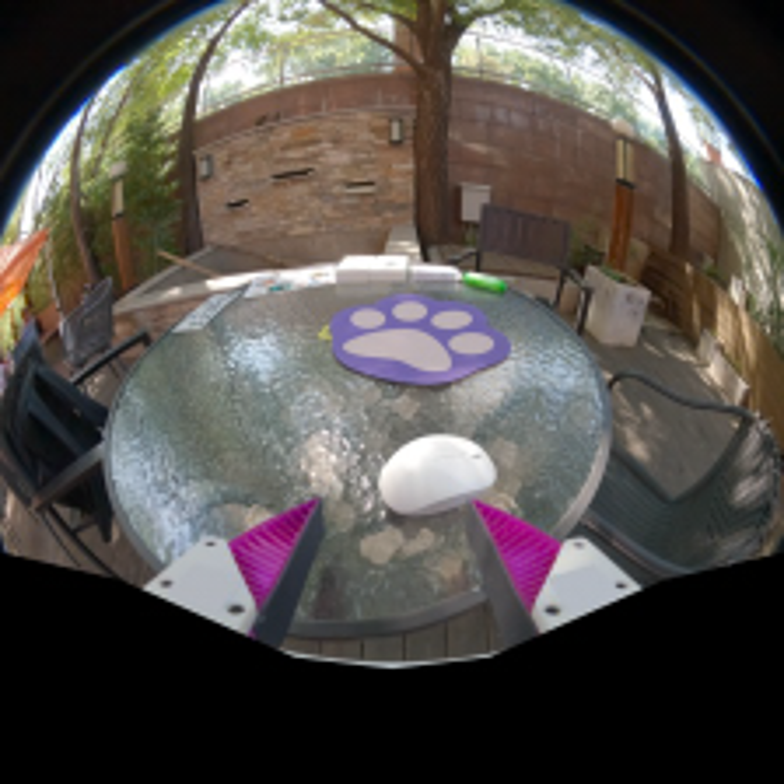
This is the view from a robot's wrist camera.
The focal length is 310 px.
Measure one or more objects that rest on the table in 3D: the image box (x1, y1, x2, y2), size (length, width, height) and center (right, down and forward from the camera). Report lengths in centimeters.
- white computer mouse: [378, 434, 497, 514]; [9.1, 5.0, 3.6]; [3.6, 6.7, 23.2] cm

